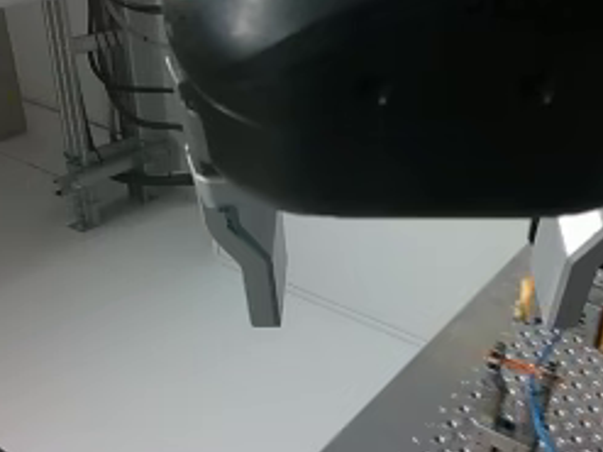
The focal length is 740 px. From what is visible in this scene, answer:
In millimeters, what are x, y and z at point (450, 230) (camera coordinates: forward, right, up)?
(1537, 312, -10)

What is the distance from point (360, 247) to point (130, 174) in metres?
0.894

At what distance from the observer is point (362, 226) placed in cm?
168.5

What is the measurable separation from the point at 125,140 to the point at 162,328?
0.714 m

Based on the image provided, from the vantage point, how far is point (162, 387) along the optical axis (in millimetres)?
1596

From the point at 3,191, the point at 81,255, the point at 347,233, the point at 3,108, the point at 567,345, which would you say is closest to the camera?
the point at 567,345

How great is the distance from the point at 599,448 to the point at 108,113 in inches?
77.32

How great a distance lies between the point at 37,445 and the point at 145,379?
0.827 feet

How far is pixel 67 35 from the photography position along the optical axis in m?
1.998

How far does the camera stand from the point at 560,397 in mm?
564

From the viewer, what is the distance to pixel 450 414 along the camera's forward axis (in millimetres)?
547

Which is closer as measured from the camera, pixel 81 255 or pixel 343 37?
pixel 343 37

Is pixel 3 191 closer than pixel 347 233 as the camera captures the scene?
No

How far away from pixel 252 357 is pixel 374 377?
281 mm

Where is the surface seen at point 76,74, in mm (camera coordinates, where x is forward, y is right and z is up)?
(2064, -597, 402)

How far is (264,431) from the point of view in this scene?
1481 millimetres

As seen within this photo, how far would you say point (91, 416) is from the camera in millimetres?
1519

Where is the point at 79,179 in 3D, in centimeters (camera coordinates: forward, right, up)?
(208.9, -60.3, 12.5)

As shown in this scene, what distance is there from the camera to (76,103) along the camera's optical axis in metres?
2.076

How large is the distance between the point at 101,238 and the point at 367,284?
83.4cm

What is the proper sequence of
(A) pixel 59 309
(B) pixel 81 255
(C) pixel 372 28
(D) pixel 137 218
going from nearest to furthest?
1. (C) pixel 372 28
2. (A) pixel 59 309
3. (B) pixel 81 255
4. (D) pixel 137 218

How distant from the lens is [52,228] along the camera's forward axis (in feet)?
7.216

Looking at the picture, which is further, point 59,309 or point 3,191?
point 3,191
